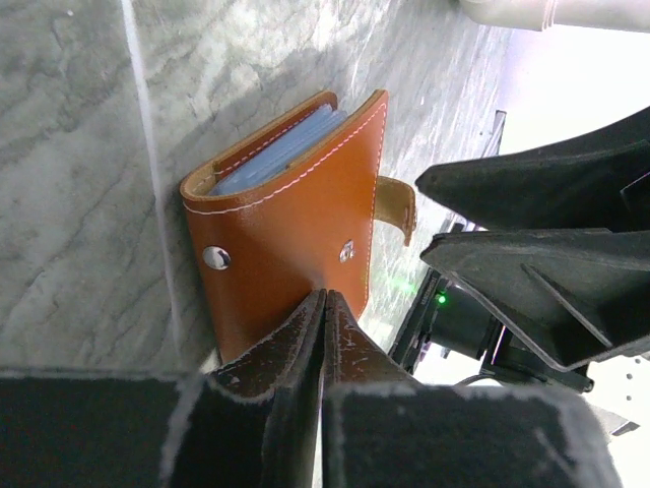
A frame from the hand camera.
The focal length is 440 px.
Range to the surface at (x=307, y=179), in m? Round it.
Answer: About 0.11 m.
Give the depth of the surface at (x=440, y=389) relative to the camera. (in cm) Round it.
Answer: About 3 cm.
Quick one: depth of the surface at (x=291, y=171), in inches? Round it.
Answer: About 4 in.
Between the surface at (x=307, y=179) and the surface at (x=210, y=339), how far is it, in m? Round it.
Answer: About 0.06 m.
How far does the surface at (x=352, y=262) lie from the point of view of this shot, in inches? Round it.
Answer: About 7 in.
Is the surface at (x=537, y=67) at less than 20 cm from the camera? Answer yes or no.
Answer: No.
